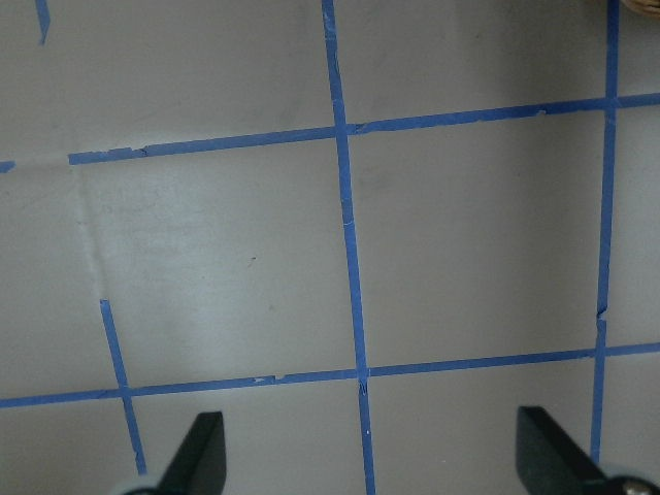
Input: Depth of the spot at pixel (x=530, y=441) from the viewer?
Output: roughly 13.4 cm
Input: Let me know the depth of the spot at pixel (x=471, y=131).
Output: roughly 42.6 cm
Input: How far away does the spot at pixel (x=140, y=423) sit from the point where this was shot?
Output: roughly 50.5 cm
Input: Find the depth of the spot at pixel (x=32, y=23).
Output: roughly 40.5 cm
Input: Camera-to-spot at pixel (x=58, y=439) range?
Output: roughly 51.1 cm
